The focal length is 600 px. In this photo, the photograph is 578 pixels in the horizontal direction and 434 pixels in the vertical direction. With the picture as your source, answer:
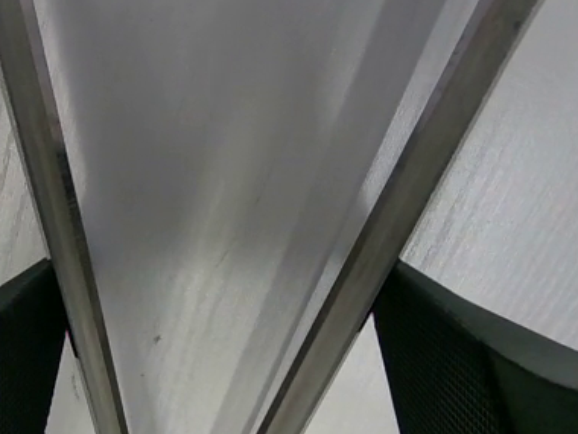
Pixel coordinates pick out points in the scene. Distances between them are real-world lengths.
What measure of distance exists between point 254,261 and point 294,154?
30 millimetres

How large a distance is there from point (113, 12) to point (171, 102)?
0.076 ft

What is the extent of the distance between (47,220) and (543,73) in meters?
0.123

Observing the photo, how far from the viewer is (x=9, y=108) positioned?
131mm

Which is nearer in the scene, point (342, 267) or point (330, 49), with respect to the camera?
point (330, 49)

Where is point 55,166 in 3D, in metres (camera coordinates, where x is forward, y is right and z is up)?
(0.138, -0.056, 0.012)

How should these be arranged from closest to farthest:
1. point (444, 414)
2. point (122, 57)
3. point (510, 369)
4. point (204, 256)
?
point (510, 369)
point (444, 414)
point (122, 57)
point (204, 256)

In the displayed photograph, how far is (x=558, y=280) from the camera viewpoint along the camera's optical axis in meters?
0.167

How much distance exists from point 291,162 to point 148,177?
0.035 meters

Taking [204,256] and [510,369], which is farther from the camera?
[204,256]

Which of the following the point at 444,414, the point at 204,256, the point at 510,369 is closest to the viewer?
the point at 510,369

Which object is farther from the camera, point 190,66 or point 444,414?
point 190,66

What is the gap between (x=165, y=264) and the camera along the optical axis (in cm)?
15.1

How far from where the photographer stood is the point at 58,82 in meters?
0.130

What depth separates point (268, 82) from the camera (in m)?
0.136

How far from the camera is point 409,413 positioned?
0.125 meters

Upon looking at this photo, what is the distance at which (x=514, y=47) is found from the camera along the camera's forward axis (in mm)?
139

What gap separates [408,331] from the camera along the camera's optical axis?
0.411 feet

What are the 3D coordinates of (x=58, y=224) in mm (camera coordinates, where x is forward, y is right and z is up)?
(143, -57, -2)

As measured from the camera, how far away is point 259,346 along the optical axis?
6.49 inches

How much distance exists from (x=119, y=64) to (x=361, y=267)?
3.10 inches

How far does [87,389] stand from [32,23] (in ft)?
0.325

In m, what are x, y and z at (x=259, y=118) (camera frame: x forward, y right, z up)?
(0.139, -0.007, 0.023)
